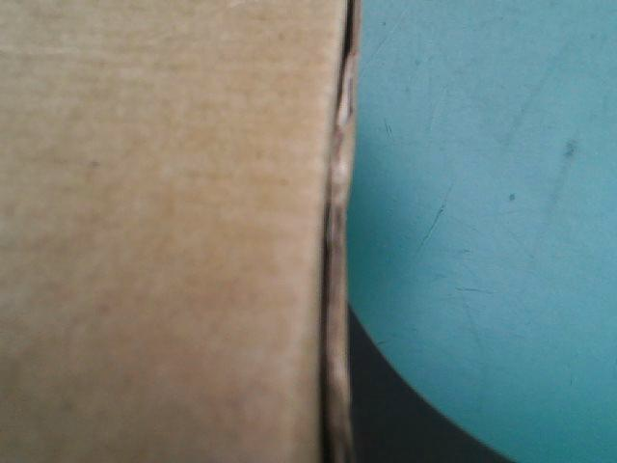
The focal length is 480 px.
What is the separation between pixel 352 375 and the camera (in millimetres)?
85

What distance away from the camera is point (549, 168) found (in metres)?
0.251

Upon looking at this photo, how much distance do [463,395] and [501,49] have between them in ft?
0.615

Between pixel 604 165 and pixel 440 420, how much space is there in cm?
22.8

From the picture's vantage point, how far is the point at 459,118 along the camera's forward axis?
0.834 ft

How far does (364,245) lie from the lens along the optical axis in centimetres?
26.6

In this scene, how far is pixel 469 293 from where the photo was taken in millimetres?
261

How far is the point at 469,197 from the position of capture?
0.842 feet

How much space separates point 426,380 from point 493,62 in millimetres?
176

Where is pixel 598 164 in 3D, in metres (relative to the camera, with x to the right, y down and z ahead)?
(0.150, -0.023, 0.248)

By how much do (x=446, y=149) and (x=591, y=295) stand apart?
0.108 meters

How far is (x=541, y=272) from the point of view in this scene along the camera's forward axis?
25.5 cm

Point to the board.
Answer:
(164,231)

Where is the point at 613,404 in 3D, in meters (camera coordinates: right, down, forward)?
(0.164, 0.105, 0.256)

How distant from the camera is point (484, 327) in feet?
0.857
